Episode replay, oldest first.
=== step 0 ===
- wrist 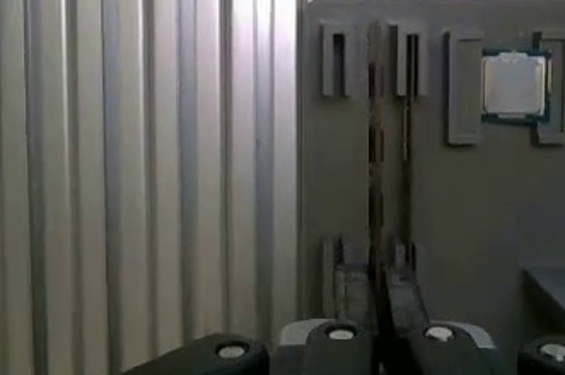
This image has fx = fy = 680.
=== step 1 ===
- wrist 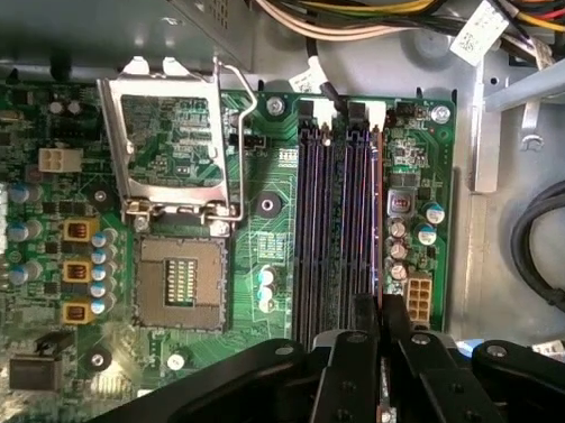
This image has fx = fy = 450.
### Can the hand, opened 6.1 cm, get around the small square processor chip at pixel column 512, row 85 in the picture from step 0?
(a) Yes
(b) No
a

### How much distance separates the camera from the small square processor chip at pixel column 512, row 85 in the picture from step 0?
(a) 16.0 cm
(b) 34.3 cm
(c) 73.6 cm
b

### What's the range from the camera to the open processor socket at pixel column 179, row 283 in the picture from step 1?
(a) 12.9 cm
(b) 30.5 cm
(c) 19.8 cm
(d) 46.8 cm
c

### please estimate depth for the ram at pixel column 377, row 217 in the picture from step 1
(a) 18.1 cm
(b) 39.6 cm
a

